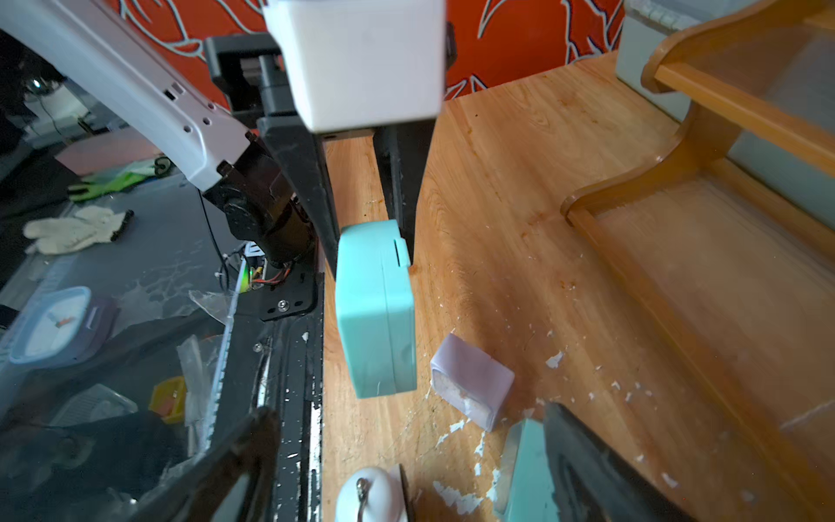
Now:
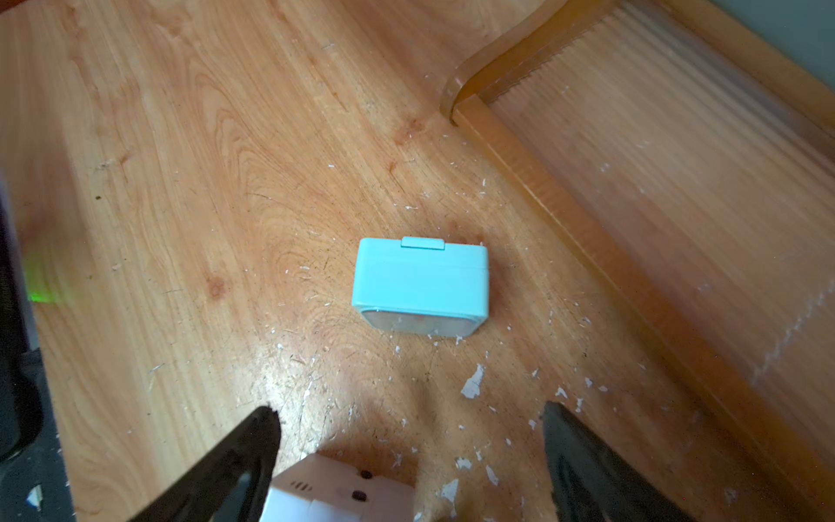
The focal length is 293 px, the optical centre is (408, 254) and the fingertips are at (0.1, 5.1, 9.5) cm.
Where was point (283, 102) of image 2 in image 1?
[467, 191]
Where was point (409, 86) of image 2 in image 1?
[542, 197]
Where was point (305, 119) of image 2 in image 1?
[477, 202]
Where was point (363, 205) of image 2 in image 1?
[502, 250]
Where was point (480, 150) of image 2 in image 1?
[583, 237]
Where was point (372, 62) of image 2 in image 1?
[521, 182]
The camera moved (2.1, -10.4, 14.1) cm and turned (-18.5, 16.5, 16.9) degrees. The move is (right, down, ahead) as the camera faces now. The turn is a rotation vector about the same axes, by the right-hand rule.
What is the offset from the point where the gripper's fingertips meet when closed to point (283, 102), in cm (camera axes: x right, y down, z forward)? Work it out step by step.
Same point in image 1: (467, 191)
Lens distortion: small
Without the rotation = (467, 191) rotated by (18.5, -16.5, -16.9) degrees = (345, 78)
Shift in x = 345 − 283 = 62 px
Pixels from centre = 345 − 408 = -63 px
Depth = (focal length × move right − pixels from centre × move ahead) ÷ shift = (293 × 2.1 − (-63) × 14.1) ÷ 62 = (615.3 − (-888.3)) ÷ 62 = 1503.6 ÷ 62 = 24.3 cm
Right of the camera ≈ -10.3 cm
Down from the camera ≈ -11.7 cm
Offset = (right, down, depth) − fingertips = (-10.3, -11.7, 24.3) − (0.1, 5.1, 9.5) = (-10.4, -16.8, 14.8) cm
Between the fingers? no
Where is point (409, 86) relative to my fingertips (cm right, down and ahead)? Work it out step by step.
Same point in image 1: (542, 197)
Lens distortion: small, but non-square pixels can throw off triangulation
Depth by eye ≈ 22.9 cm
Right of the camera ≈ 0.1 cm
Down from the camera ≈ -12.2 cm
Offset = (right, down, depth) − fingertips = (0.1, -12.2, 22.9) − (0.1, 5.1, 9.5) = (0.0, -17.3, 13.4) cm
Between the fingers? no
